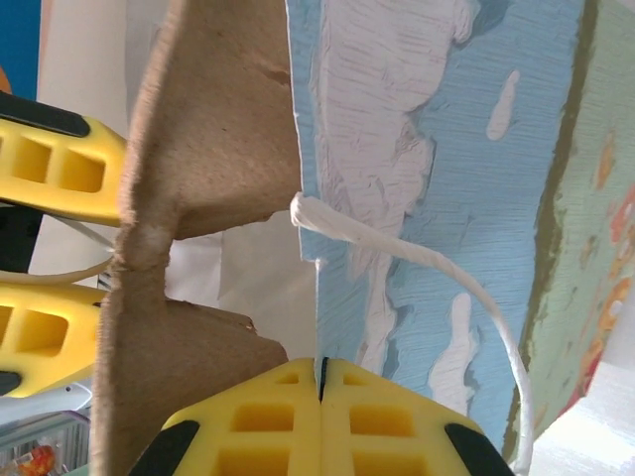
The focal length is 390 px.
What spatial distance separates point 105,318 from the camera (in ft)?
0.247

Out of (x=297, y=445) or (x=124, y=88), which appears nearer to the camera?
(x=297, y=445)

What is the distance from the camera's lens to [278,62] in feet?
0.294

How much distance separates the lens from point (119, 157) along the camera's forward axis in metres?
0.105

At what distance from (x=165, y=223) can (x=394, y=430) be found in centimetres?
6.1

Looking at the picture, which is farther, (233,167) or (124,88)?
(124,88)

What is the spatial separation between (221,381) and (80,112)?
0.791 m

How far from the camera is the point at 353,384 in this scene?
0.078m

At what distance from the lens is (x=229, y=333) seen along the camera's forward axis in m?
0.094

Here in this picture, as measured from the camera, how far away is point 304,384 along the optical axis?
7.6cm

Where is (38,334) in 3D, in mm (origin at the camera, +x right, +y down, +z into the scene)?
(-71, 25, 99)

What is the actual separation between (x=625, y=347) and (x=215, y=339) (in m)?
0.314

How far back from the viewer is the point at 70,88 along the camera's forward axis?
2.256ft

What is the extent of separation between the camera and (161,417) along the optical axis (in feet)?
0.251

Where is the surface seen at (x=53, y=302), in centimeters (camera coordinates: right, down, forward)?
(-6.6, 1.6, 9.8)

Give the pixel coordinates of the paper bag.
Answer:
(446, 149)

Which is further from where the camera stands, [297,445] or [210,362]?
[210,362]

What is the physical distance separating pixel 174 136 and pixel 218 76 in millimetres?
15
